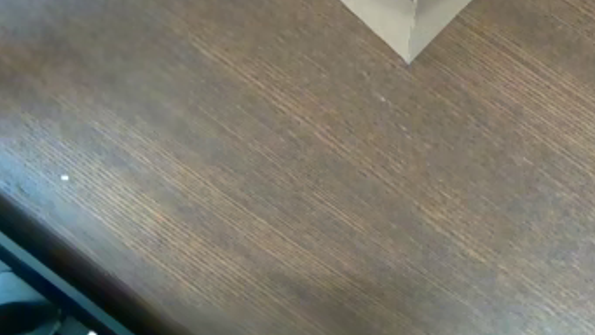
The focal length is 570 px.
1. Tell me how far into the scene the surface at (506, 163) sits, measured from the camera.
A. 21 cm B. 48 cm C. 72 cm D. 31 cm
D
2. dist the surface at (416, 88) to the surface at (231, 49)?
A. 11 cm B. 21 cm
A
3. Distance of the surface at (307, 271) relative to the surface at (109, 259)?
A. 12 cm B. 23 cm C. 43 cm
A
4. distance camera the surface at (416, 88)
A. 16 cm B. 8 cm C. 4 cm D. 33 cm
D
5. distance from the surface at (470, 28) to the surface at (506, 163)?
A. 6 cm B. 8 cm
B
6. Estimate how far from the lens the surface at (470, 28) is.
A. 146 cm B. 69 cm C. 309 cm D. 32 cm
D
